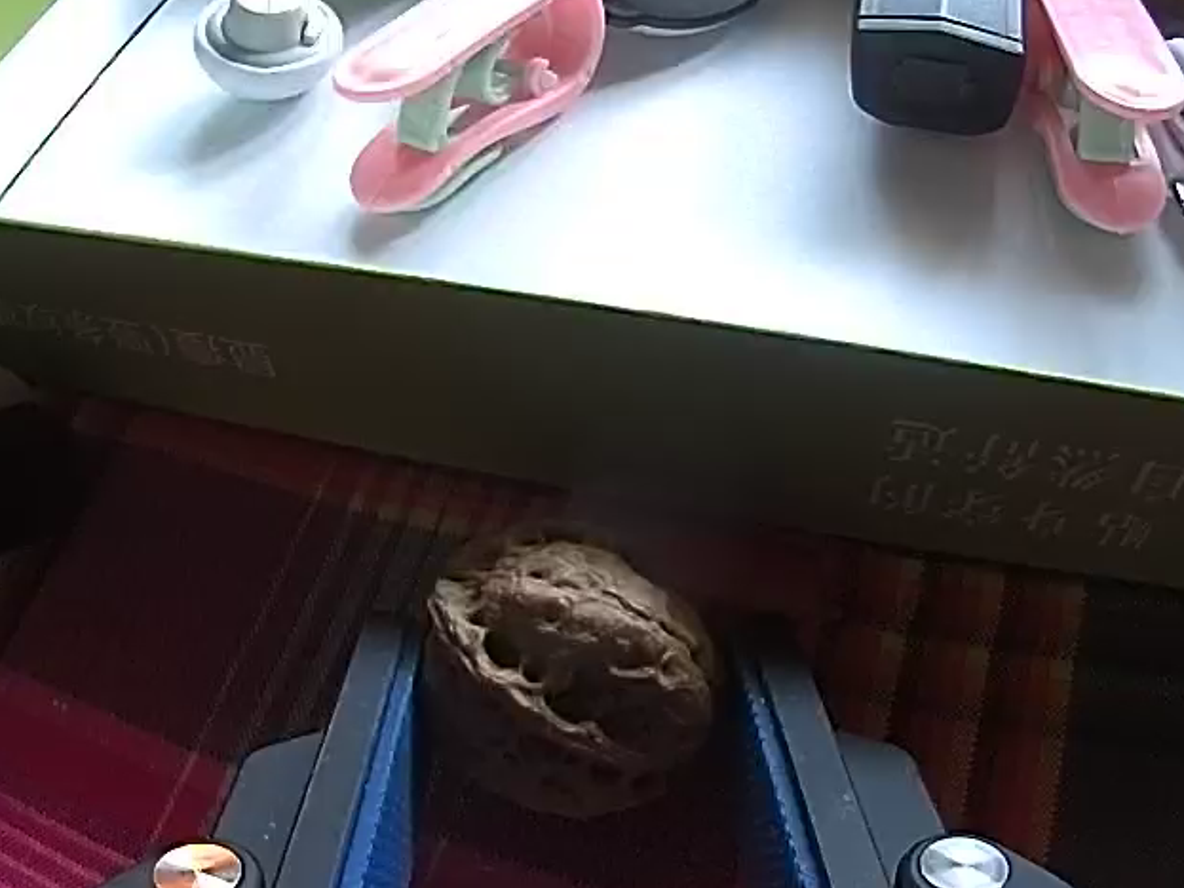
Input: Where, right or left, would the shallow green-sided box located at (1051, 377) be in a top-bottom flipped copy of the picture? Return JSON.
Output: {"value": "right"}
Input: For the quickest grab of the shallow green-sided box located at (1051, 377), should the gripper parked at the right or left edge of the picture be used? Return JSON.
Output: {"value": "right"}
